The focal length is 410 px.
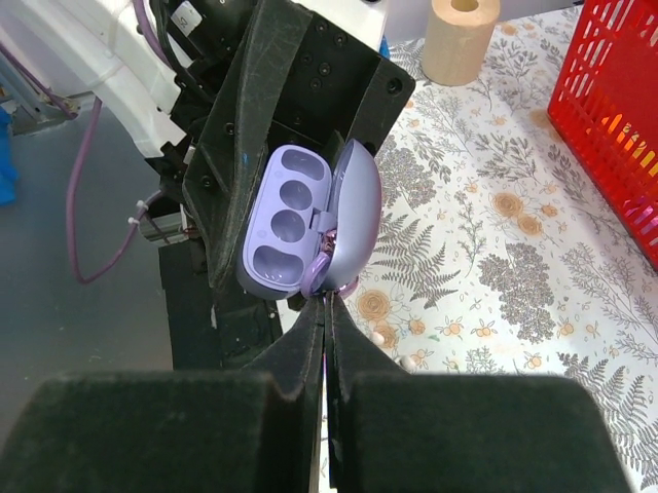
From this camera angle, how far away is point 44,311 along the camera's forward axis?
1.678 feet

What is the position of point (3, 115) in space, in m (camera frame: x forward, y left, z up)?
(0.661, 0.539, 0.224)

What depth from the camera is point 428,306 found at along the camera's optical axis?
489 millimetres

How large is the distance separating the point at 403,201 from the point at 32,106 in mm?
632

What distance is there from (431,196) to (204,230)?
440 mm

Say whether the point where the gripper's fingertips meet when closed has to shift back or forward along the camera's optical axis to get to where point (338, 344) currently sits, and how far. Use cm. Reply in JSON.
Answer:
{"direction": "back", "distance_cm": 5.3}

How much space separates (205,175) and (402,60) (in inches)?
24.27

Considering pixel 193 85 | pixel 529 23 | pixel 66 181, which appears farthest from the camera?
pixel 529 23

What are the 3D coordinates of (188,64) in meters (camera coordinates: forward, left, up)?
(0.291, 0.102, 0.136)

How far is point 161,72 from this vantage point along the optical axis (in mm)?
298

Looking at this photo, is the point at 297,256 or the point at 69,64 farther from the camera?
the point at 69,64

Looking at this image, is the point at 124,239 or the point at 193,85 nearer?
the point at 193,85

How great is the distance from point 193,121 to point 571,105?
520 mm

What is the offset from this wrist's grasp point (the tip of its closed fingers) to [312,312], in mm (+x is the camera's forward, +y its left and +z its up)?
(-27, 4, 0)

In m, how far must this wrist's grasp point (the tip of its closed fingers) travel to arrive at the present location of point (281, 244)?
0.027

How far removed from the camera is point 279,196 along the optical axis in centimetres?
15.3

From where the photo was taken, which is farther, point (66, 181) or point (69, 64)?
point (66, 181)

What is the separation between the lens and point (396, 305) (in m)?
0.492

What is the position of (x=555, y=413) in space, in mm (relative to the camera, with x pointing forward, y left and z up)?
(32, -18, -13)

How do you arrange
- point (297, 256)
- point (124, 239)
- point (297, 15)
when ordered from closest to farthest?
point (297, 256) → point (297, 15) → point (124, 239)

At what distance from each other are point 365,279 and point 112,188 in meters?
0.403

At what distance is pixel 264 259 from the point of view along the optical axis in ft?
0.474

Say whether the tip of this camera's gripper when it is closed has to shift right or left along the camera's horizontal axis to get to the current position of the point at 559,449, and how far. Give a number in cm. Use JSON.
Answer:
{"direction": "right", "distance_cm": 1.9}

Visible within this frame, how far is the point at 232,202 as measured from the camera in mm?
156

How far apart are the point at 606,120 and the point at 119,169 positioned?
682 millimetres

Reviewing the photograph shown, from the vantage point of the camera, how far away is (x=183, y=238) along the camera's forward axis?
55.3cm

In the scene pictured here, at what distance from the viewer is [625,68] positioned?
450 mm
